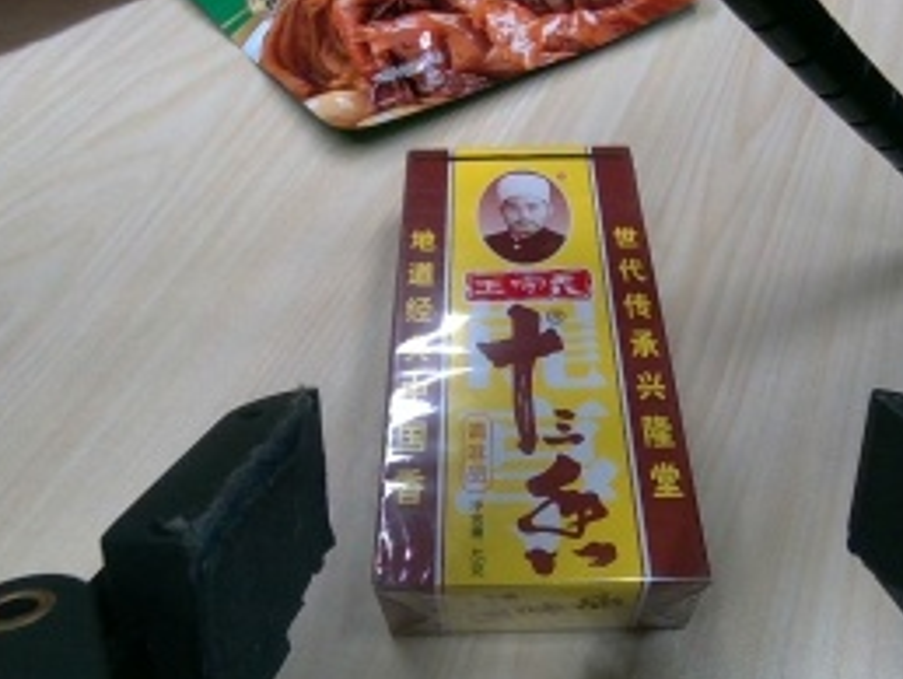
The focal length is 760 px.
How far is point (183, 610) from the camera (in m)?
0.065
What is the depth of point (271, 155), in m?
0.232
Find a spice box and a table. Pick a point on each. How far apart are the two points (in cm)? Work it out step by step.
Spice box: at (544, 390), depth ≈ 15.3 cm
Table: at (47, 285), depth ≈ 20.0 cm
Gap across the image ≈ 13.3 cm
Depth gap = 20.0 − 15.3 = 4.7 cm
Distance = √(gap across the image² + depth gap²) = √(13.3² + 4.7²) = 14.1 cm
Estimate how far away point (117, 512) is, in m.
0.162
